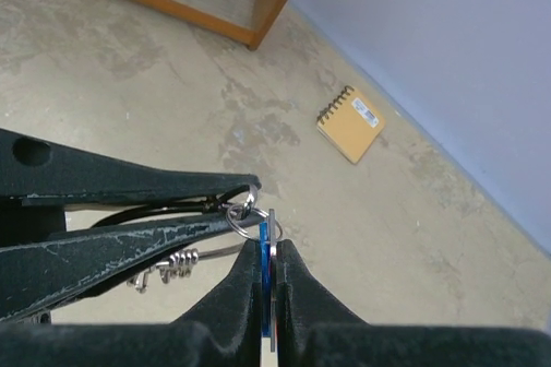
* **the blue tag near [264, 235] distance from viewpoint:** 13.2 cm
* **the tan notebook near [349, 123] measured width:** 8.6 cm
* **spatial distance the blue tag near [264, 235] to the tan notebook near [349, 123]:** 52.8 cm
